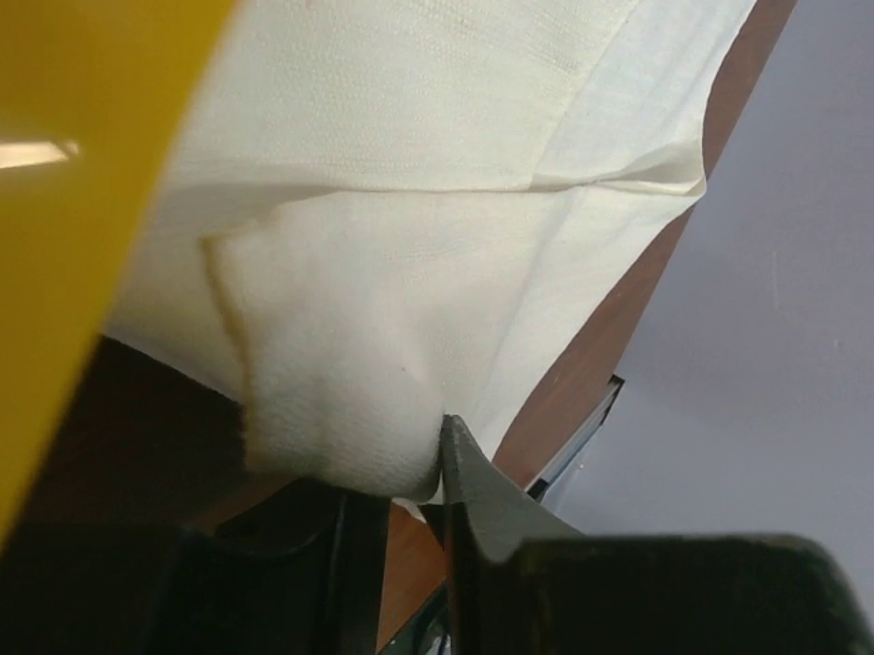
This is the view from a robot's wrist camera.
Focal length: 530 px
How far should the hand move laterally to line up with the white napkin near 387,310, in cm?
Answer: Probably 0.6 centimeters left.
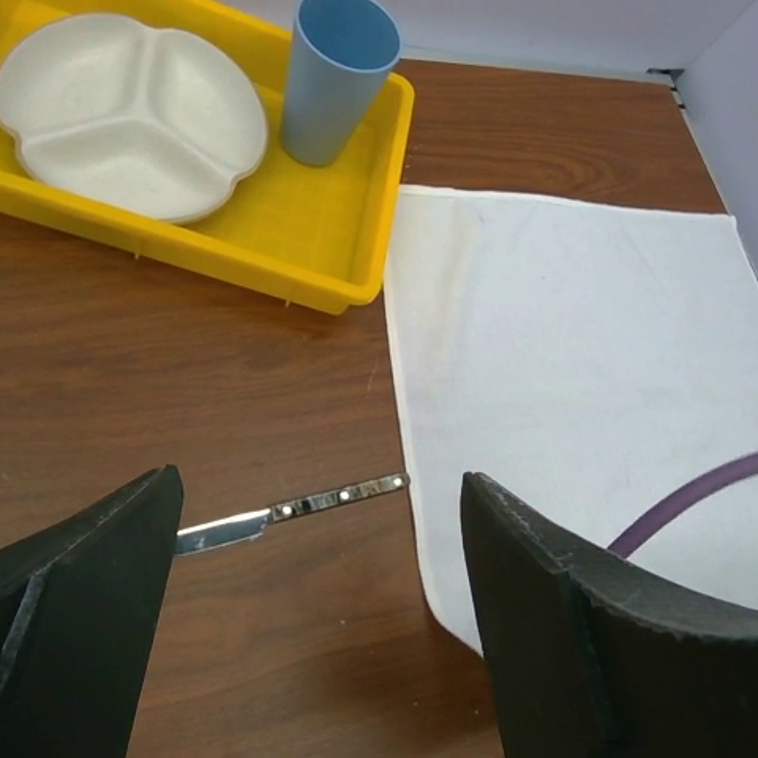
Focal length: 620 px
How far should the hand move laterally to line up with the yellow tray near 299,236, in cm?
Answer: Probably 3.7 centimeters left.
